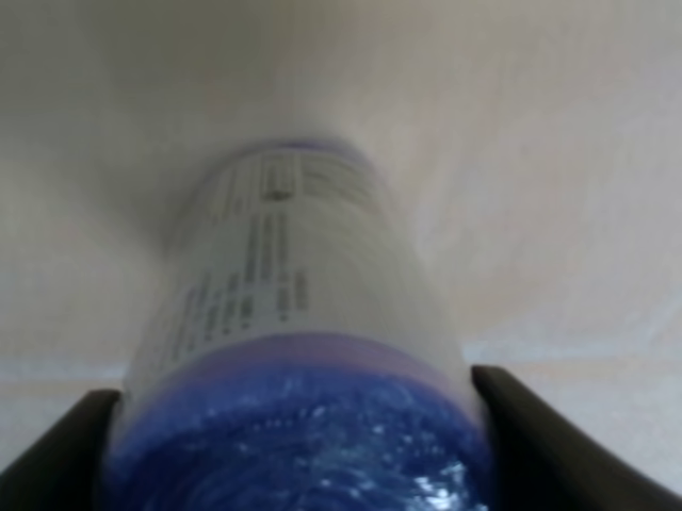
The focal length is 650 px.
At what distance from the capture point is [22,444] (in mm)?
237

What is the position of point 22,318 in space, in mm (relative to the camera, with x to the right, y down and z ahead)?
(-106, 16, 215)

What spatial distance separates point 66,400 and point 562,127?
0.186 meters

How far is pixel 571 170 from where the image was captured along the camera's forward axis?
19.7 cm

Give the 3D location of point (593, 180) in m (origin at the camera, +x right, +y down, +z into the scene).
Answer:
(0.074, -0.027, 0.198)

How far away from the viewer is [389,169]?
0.196m

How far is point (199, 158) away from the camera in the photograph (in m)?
0.193

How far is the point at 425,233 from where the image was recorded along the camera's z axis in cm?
20.5

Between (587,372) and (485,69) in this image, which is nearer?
(485,69)

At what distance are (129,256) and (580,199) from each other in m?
0.141

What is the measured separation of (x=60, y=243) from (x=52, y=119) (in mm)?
39

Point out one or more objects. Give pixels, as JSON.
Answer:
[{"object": "roll", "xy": [287, 351]}]

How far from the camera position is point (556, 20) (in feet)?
0.586

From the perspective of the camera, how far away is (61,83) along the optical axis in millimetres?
183

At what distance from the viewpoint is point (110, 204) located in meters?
0.199

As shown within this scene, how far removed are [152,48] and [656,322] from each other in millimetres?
179
